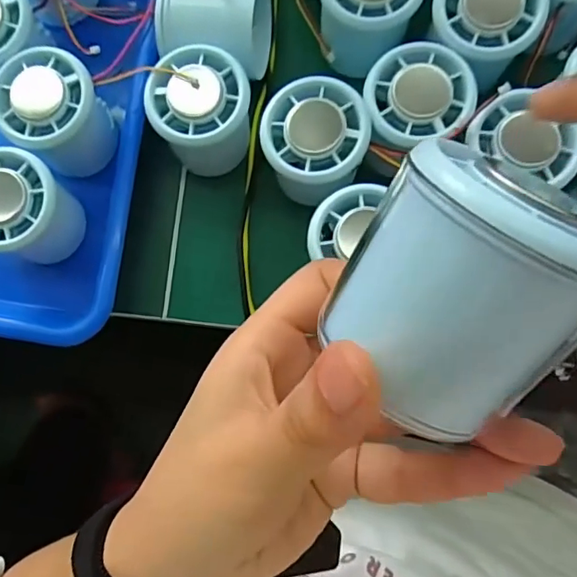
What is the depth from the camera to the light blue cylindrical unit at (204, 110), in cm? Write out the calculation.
Edges: (199, 44), (199, 176)
True size across the view ≈ 7.8 cm
Apparent size = 176 − 44 = 132 px
Focal length ≈ 510 px
Depth = focal length × true size ÷ apparent size = 510 × 7.8 ÷ 132 = 30.1 cm
